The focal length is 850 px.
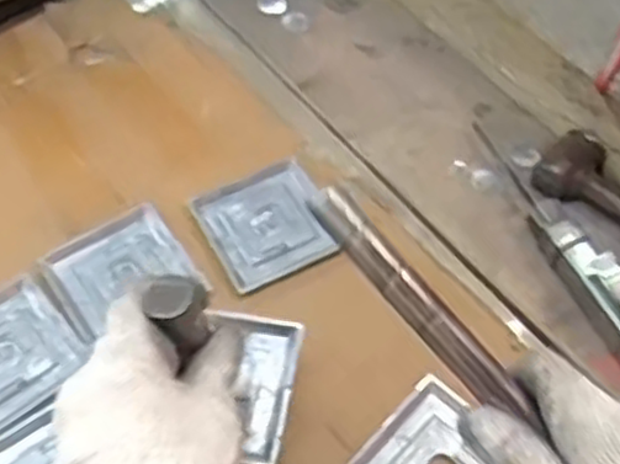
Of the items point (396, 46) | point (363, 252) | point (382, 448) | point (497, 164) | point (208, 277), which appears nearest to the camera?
point (363, 252)

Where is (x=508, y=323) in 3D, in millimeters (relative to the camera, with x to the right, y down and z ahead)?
(134, 62, 580)

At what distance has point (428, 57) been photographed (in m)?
0.73

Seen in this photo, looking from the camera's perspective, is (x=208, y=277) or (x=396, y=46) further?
(x=396, y=46)

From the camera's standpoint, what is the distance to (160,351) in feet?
1.31

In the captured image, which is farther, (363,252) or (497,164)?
(497,164)

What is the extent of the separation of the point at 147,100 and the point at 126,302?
0.998 feet

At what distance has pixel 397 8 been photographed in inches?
29.59

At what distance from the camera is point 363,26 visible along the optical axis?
74.8 cm

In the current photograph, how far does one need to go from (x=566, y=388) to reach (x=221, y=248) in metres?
0.28

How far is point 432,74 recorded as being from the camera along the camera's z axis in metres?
0.72

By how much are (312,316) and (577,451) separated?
0.762 feet

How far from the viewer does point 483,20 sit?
683mm

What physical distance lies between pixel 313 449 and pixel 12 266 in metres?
0.24

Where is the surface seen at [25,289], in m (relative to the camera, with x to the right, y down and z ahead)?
(-0.193, 0.039, 0.575)

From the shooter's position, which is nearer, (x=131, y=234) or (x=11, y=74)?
(x=131, y=234)

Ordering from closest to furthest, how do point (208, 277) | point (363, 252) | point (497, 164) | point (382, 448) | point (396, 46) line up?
point (363, 252) < point (382, 448) < point (208, 277) < point (497, 164) < point (396, 46)

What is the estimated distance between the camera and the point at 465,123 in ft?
2.23

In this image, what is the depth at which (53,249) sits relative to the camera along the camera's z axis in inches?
23.28

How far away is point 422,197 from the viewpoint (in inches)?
25.19

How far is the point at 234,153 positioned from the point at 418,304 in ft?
0.95

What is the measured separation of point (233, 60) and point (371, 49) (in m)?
0.12

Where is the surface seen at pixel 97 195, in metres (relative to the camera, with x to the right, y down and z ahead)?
(-0.156, -0.027, 0.625)
